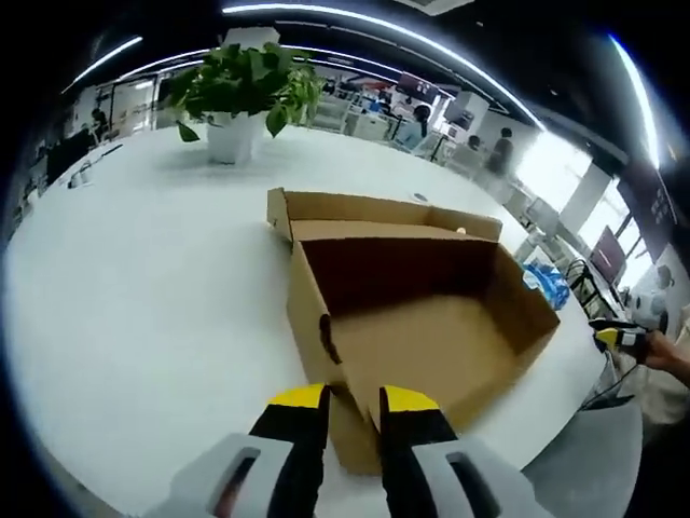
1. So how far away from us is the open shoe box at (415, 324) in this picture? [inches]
around 9.3 in
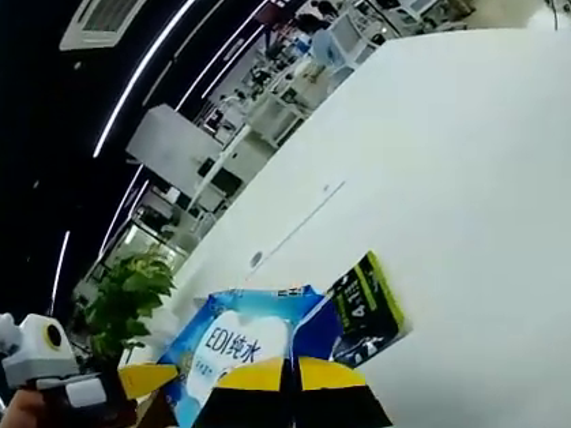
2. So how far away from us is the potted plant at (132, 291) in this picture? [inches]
around 28.5 in
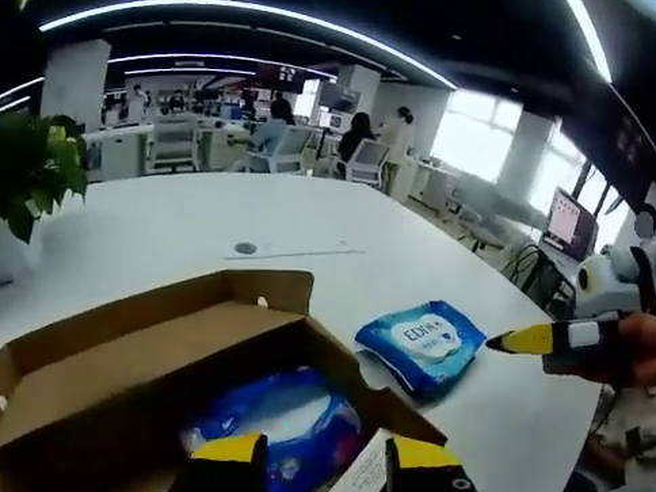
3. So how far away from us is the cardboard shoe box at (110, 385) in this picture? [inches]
around 5.3 in
